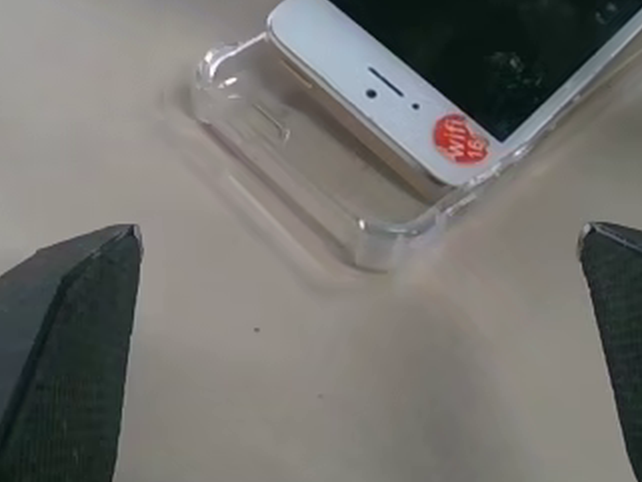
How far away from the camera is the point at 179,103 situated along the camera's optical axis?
0.508 feet

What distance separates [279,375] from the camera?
4.93 inches

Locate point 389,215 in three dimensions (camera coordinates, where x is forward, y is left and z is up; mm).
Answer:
(147, -12, 5)

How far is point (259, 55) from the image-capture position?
165 mm

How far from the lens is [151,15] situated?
165 millimetres

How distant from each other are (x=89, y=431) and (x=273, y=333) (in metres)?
0.054

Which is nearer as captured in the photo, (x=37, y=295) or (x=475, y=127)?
(x=37, y=295)

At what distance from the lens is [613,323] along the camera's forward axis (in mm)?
96

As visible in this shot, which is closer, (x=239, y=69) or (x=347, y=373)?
(x=347, y=373)

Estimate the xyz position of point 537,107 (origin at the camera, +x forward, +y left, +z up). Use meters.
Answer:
(0.155, -0.042, 0.026)

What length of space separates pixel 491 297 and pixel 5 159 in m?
0.089

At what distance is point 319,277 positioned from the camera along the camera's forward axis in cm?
13.8

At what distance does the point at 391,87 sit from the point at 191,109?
0.039 metres

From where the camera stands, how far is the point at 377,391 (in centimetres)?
12.5

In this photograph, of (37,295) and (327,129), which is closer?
(37,295)

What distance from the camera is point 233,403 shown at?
0.121m

